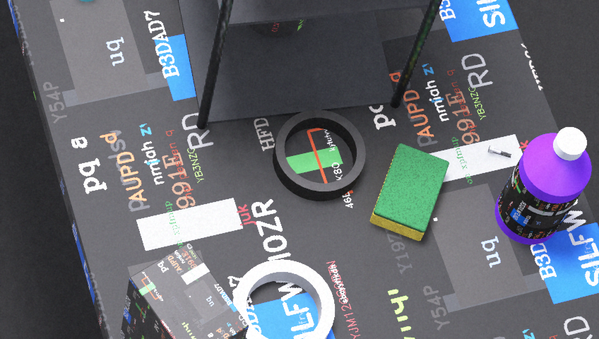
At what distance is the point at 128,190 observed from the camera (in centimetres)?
191.9

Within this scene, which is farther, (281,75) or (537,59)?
(537,59)

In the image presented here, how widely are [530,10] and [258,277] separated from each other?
1.12m

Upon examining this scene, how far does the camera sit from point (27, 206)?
2597 mm

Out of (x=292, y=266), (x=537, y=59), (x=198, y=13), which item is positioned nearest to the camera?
(x=292, y=266)

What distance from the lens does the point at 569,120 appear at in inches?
109.49

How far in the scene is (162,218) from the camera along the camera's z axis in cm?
191.1

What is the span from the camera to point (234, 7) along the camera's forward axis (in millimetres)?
1789

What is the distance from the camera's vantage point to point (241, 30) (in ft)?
6.61

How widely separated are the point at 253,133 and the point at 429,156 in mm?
185

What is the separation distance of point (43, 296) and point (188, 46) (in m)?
0.67

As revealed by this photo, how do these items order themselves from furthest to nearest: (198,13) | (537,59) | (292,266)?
1. (537,59)
2. (198,13)
3. (292,266)

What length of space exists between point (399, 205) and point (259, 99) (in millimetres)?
190

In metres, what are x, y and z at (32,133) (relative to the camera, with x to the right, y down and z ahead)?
(-0.377, -0.051, 2.647)

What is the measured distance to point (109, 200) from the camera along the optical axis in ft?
6.27

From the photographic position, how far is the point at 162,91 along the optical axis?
1.98 m

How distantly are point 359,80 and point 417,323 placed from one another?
0.28 m

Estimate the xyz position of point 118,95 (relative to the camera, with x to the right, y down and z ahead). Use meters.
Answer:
(-0.190, -0.077, 1.965)

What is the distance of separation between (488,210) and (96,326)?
757mm

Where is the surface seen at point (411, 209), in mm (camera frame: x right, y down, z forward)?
(115, 41, 1924)

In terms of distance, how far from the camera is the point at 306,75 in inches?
78.82
